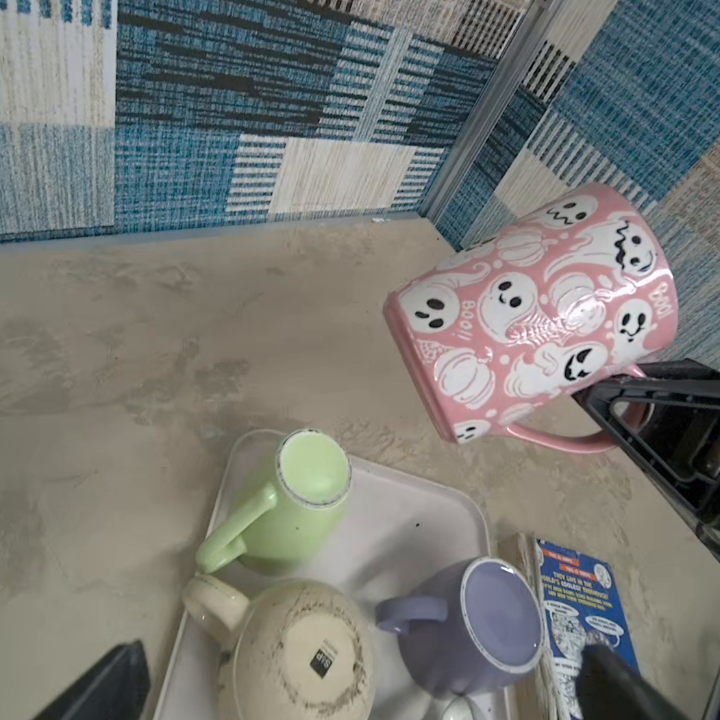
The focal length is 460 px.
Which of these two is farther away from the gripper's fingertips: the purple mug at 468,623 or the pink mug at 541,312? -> the purple mug
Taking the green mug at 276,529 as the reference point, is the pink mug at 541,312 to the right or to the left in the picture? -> right
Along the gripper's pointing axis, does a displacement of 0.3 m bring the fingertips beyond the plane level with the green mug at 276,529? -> yes
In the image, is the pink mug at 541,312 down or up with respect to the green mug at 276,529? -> up
